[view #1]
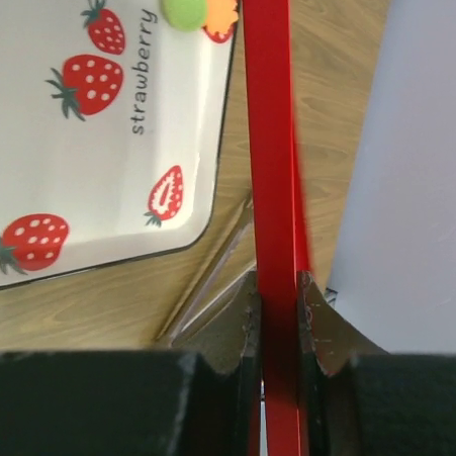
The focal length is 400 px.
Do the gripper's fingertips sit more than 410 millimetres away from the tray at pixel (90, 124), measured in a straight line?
Nope.
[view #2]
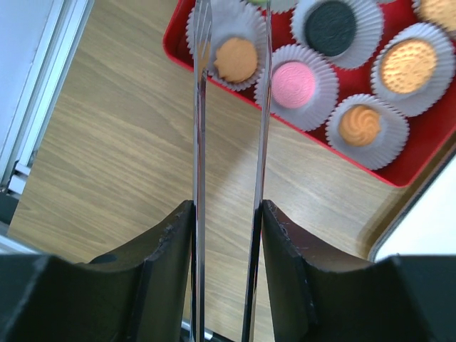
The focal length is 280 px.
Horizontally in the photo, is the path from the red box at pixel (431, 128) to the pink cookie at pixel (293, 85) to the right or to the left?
left
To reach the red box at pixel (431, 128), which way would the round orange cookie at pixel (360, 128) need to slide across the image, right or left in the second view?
right
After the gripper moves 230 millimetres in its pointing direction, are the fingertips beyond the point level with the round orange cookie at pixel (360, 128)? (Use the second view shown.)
Yep.
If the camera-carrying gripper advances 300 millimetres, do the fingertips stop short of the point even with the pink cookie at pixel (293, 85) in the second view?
Nope.
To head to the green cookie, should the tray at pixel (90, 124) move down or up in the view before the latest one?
up
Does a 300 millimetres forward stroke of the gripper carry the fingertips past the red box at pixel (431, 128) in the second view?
Yep.
